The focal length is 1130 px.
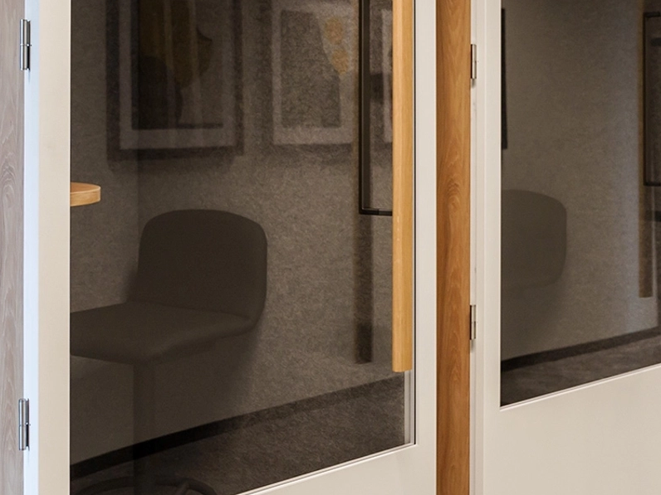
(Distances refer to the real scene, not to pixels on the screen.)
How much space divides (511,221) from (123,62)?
1.18 meters

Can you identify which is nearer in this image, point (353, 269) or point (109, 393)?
point (109, 393)

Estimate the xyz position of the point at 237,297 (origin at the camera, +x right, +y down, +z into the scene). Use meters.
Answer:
(-0.18, 0.09, 2.16)

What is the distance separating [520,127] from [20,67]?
4.49ft

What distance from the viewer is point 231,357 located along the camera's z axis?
2.15 metres

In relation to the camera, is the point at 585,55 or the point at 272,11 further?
the point at 585,55

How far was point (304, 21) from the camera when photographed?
2205 millimetres

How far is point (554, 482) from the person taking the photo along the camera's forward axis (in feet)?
9.48

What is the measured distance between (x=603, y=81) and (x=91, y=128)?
161cm

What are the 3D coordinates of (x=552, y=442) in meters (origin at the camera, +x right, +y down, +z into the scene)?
(0.56, 0.49, 2.88)

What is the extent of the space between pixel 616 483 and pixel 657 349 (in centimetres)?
40

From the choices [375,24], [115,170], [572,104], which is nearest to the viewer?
[115,170]

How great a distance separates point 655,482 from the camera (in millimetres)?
3253

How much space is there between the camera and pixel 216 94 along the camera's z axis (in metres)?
2.05

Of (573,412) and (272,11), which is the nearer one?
(272,11)

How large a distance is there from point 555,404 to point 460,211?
0.59 metres

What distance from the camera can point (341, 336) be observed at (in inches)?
92.7

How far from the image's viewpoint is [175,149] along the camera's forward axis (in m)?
2.01

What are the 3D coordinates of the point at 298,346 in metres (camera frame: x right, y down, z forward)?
(-0.06, 0.20, 2.27)

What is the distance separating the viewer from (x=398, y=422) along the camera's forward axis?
2.46 metres

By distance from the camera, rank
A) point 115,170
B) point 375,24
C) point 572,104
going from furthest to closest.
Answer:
point 572,104, point 375,24, point 115,170

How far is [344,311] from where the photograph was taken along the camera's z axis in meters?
2.35

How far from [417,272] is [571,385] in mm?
719
